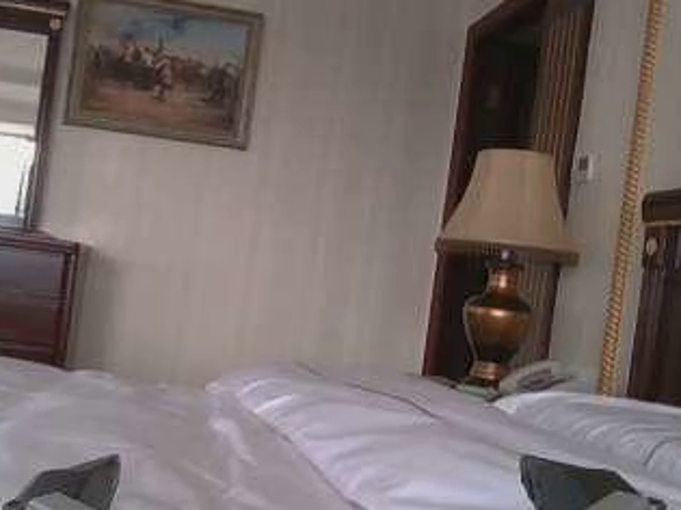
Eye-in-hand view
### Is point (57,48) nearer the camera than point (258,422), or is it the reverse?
Point (258,422).

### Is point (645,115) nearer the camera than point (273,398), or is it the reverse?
Point (273,398).

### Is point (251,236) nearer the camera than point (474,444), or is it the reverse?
Point (474,444).

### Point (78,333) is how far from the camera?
About 12 ft.

